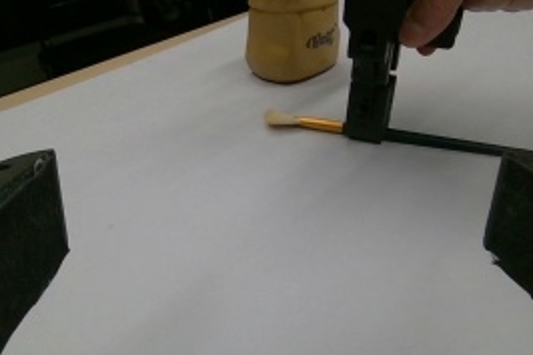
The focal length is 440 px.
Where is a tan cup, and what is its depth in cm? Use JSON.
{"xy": [293, 15], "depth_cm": 34.4}
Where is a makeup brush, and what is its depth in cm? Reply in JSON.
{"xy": [277, 119], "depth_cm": 31.1}
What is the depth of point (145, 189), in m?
0.26
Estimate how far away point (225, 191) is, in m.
0.25
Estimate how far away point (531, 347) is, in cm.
15.4
